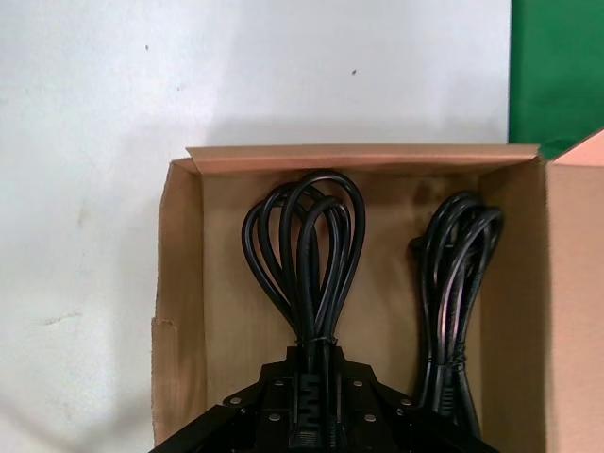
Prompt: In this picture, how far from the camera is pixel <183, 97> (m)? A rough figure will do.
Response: Depth: 0.21m.

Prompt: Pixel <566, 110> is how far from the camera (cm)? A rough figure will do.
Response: Looks like 25cm.

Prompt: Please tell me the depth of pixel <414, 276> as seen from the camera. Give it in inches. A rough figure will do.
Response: Depth: 9in.

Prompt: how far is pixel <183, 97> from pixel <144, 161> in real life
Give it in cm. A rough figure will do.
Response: Estimated: 4cm.

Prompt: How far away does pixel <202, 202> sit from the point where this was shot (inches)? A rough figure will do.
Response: 8in, roughly.

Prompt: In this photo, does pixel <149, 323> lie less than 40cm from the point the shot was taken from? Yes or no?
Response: yes

